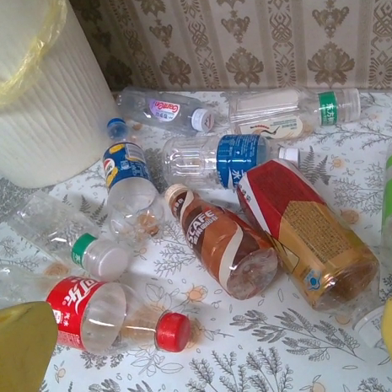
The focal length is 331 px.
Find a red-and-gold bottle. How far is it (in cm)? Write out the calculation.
Location: (305, 232)
Edge pixels: (291, 278), (349, 226)
Size in the image = sqrt((349 - 291)**2 + (278 - 226)**2) = 78 px
Physical size ~ 6.5 cm
Depth = focal length * physical size / size in the image = 331 * 6.5 / 78 = 27.6 cm
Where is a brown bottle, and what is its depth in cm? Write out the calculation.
Location: (221, 240)
Edge pixels: (198, 256), (238, 216)
Size in the image = sqrt((238 - 198)**2 + (256 - 216)**2) = 57 px
Physical size ~ 5.3 cm
Depth = focal length * physical size / size in the image = 331 * 5.3 / 57 = 30.8 cm
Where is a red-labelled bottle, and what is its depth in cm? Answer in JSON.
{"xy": [103, 312], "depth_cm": 29.1}
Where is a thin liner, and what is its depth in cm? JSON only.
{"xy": [2, 38], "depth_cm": 35.2}
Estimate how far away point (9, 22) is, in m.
0.349
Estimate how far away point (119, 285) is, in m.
0.313
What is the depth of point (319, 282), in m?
0.246
